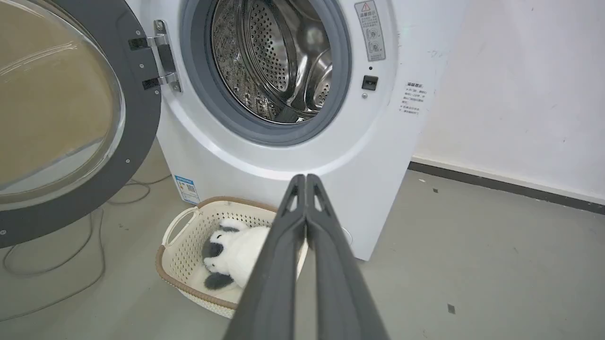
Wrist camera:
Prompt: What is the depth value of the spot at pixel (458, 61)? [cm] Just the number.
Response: 70.8

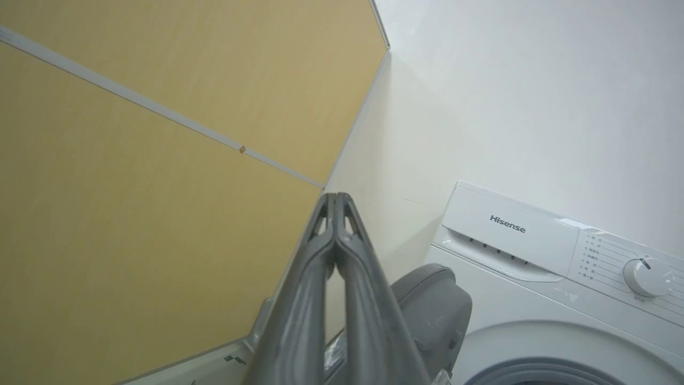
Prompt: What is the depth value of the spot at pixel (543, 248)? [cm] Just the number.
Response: 42.0

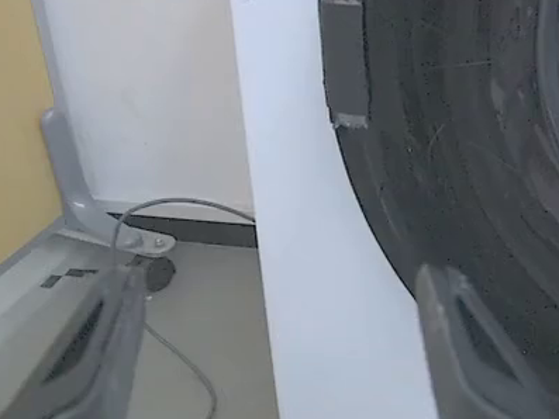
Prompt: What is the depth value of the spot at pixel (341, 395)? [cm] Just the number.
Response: 47.6

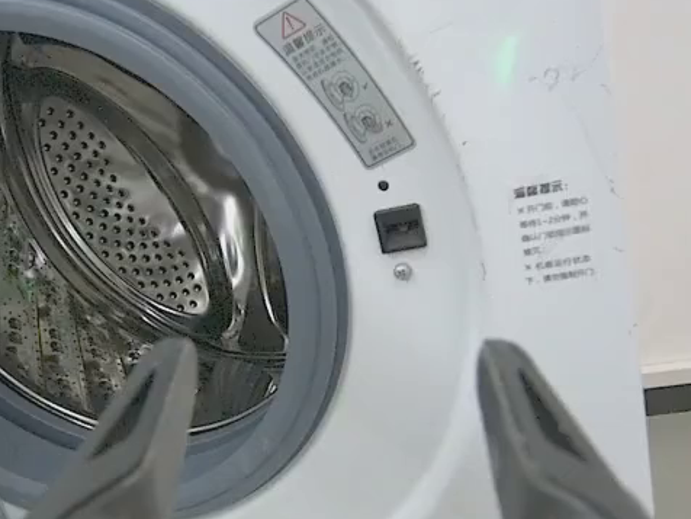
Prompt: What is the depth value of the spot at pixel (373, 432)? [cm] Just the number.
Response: 39.1

